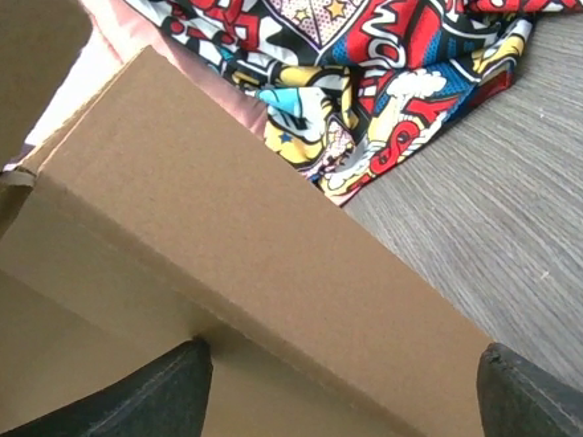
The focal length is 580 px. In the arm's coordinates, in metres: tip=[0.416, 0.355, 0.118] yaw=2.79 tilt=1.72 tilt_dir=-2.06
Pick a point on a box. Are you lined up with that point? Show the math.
Box: at (86, 261)
Where the gripper would land if it went straight down: (339, 351)
Gap right in the image ≈ -0.023 m
Gap up in the image ≈ -0.001 m
Image right, in the arm's axes = (cos(yaw), sin(yaw)) = (cos(2.79), sin(2.79)) = (-0.939, 0.344)
Image up, in the arm's axes = (-sin(yaw), cos(yaw)) = (-0.344, -0.939)
Move = gap right × image right + gap up × image up = -0.023 × (-0.939, 0.344) + (-0.001) × (-0.344, -0.939) = (0.022, -0.007) m
Goal = tip + move = (0.416, 0.355) + (0.022, -0.007) = (0.438, 0.348) m
Length of the move = √(0.022² + (-0.007)²) = 0.023 m
Lined up (within 0.02 m)? 0.023 ≥ 0.02, so no
